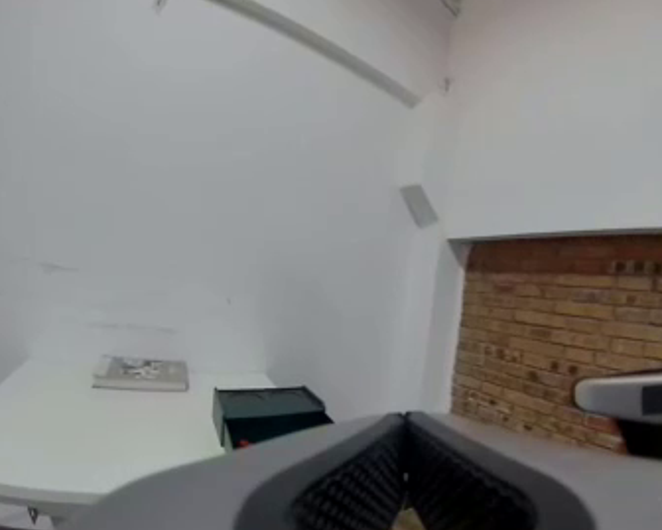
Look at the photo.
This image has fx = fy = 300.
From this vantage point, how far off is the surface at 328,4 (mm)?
1081
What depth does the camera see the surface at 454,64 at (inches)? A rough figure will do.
57
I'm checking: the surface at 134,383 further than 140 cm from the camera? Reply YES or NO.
NO.
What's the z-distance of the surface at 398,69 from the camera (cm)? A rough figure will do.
128
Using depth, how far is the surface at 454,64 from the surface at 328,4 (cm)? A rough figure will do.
81
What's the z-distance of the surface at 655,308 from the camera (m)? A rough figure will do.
0.61
